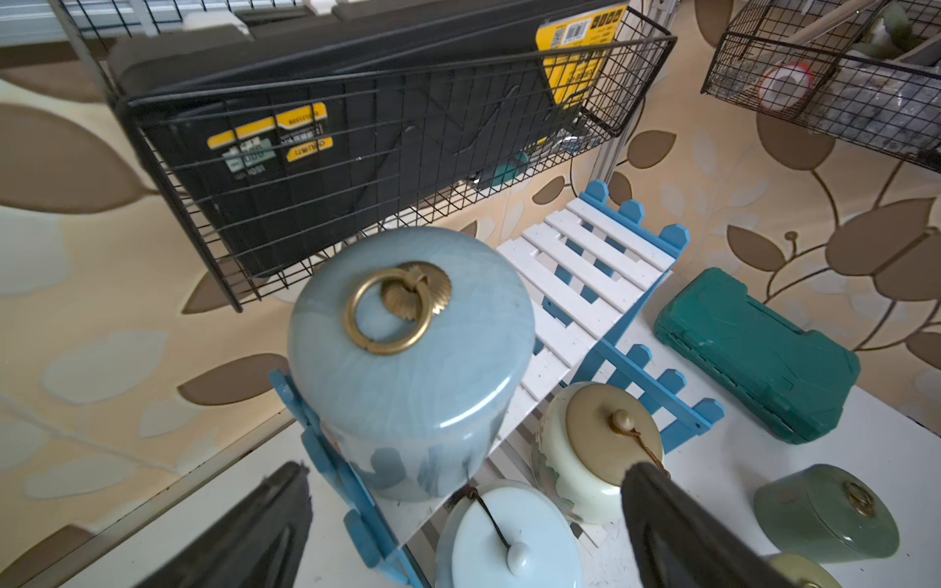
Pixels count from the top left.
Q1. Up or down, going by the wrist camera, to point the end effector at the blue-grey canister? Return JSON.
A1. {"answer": "up"}

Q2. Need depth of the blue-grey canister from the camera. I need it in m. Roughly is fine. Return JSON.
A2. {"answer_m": 0.09}

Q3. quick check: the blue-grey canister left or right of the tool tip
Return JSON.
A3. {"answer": "left"}

